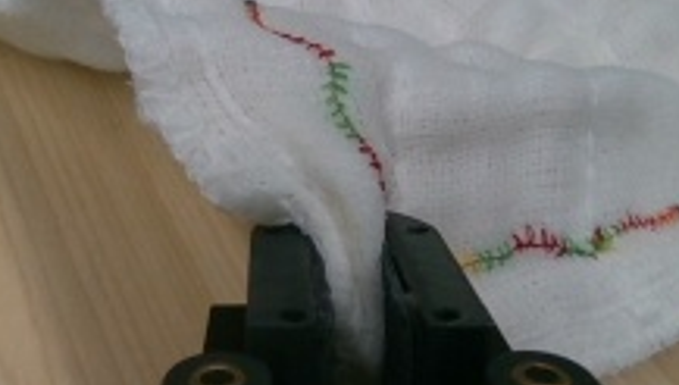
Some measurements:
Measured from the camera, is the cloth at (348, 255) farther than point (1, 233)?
No
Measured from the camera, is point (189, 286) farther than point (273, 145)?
Yes
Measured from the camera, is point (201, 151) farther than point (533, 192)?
No
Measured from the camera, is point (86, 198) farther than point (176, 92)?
Yes
